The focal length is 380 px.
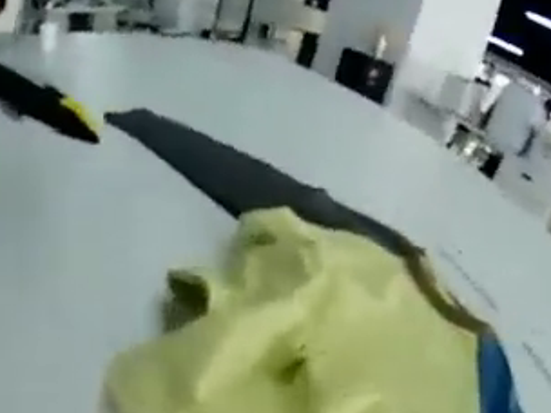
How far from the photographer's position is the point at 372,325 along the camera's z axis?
29.4 centimetres

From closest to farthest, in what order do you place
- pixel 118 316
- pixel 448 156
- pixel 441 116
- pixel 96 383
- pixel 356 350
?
pixel 96 383 < pixel 118 316 < pixel 356 350 < pixel 448 156 < pixel 441 116

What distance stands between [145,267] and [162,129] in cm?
31.0

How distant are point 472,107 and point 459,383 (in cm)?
263.7

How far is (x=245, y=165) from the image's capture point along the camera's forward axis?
498 mm

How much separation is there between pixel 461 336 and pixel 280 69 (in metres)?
1.17

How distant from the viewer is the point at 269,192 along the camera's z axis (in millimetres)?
446

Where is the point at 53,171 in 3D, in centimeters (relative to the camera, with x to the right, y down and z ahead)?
(-24.0, -4.8, 36.9)

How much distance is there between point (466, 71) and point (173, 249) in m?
3.45

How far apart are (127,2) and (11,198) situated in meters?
6.05

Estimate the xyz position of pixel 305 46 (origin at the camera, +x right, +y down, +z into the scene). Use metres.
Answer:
(0.350, -1.627, 3.631)

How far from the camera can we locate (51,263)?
0.25 metres

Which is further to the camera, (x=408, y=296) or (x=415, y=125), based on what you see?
(x=415, y=125)

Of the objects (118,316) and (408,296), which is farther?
(408,296)

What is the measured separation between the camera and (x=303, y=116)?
816mm

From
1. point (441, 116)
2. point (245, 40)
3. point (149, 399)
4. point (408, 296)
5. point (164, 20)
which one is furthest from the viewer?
point (245, 40)

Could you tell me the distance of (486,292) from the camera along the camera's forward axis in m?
0.43

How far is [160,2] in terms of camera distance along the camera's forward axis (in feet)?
17.09

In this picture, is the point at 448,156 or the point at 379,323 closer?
the point at 379,323

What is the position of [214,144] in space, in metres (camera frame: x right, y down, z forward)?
(-0.083, -0.090, 0.532)

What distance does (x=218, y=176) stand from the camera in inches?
17.49

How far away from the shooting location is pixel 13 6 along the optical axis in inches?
7.98

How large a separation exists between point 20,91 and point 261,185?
0.953 ft
